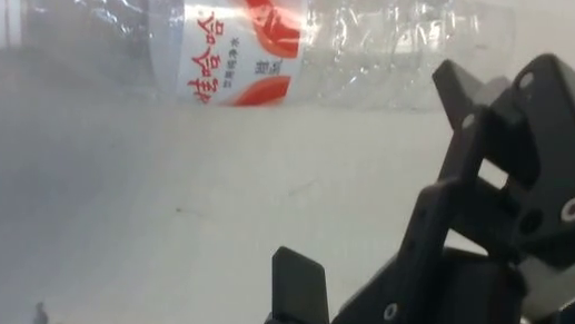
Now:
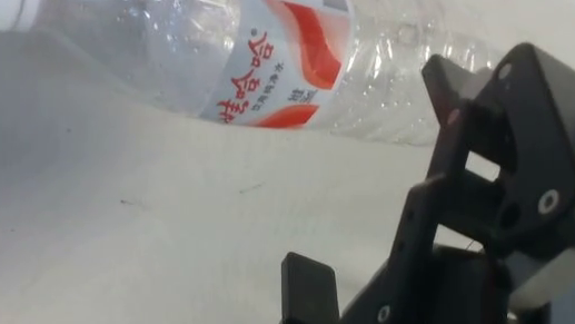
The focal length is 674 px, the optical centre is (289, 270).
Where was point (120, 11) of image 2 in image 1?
[87, 14]
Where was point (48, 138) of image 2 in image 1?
[95, 154]
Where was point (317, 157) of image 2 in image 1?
[359, 151]
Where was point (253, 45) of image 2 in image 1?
[202, 23]
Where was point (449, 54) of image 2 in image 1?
[425, 12]
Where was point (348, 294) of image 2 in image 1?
hidden
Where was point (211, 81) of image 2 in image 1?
[176, 63]
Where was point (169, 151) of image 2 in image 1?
[207, 158]
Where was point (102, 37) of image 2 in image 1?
[78, 39]
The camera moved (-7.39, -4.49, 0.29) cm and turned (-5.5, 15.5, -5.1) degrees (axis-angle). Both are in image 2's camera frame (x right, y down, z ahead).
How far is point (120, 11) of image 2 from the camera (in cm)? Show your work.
In image 1: (87, 14)
Lens distortion: small
Corrected for the turn = (87, 14) rotated by (5.5, -15.5, 5.1) degrees = (-118, -132)
Disparity in x = -118 - 120 = -238 px
Pixels from centre = -118 - 289 = -407 px
Depth = (focal length · move right - pixels from centre · move ahead) / disparity = (674 · (-7.39) - (-407) · 0.29) / (-238) = (-4980.86 - (-118.03)) / (-238) = -4862.83 / (-238) = 20.4 cm
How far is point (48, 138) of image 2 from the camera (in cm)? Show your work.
In image 1: (95, 154)
Lens distortion: small
Corrected for the turn = (95, 154) rotated by (5.5, -15.5, 5.1) degrees = (-116, 38)
Disparity in x = -116 - 48 = -164 px
Pixels from centre = -116 - 289 = -405 px
Depth = (focal length · move right - pixels from centre · move ahead) / disparity = (674 · (-7.39) - (-405) · 0.29) / (-164) = (-4980.86 - (-117.45)) / (-164) = -4863.41 / (-164) = 29.7 cm
